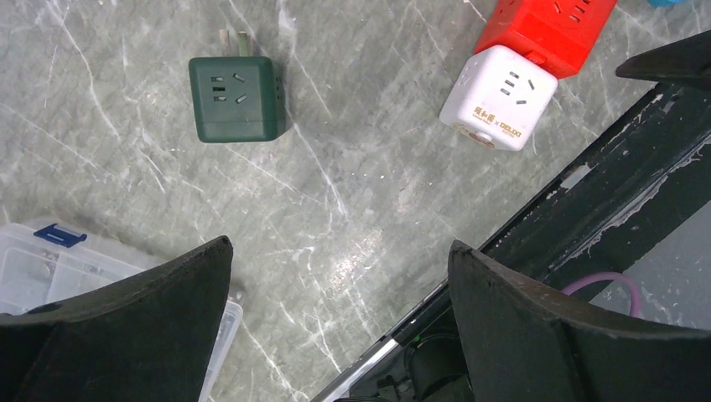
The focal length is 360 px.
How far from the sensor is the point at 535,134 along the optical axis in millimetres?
319

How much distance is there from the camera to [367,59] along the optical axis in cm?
29.6

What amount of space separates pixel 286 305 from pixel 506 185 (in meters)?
0.24

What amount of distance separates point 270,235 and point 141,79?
0.552 feet

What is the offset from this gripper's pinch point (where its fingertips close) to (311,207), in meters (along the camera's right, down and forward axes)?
(-0.033, -0.014, 0.180)

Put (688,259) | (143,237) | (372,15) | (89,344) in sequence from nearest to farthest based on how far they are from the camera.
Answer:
(89,344) → (372,15) → (143,237) → (688,259)

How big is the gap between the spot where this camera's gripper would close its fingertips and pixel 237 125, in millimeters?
145

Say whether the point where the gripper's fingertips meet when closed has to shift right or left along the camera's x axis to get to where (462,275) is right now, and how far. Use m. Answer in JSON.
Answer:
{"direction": "right", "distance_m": 0.044}

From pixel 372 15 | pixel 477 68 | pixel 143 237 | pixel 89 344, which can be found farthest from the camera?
pixel 143 237

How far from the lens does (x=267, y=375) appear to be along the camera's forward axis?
14.89 inches

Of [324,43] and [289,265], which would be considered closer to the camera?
[324,43]

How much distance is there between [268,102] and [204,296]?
0.17 meters

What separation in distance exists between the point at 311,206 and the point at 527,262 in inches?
8.51

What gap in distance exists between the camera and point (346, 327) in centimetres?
36.7

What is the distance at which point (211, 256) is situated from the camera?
0.412 ft

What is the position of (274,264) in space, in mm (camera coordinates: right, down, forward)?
(-76, 58, 343)

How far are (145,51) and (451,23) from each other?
24.7 cm

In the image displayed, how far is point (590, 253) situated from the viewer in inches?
13.69

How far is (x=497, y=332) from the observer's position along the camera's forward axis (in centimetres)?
9.6

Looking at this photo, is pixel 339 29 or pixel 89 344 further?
pixel 339 29

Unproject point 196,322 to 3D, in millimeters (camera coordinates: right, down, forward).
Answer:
(-50, 38, 114)

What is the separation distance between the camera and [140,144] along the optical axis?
30.7 cm

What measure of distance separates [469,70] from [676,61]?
4.77 inches

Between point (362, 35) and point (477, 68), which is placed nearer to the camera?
point (477, 68)

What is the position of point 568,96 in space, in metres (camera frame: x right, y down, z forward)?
(0.185, -0.092, 0.311)

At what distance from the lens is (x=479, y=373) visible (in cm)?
11.0

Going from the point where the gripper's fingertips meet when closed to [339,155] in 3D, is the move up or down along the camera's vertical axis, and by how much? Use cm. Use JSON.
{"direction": "up", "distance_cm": 5.9}
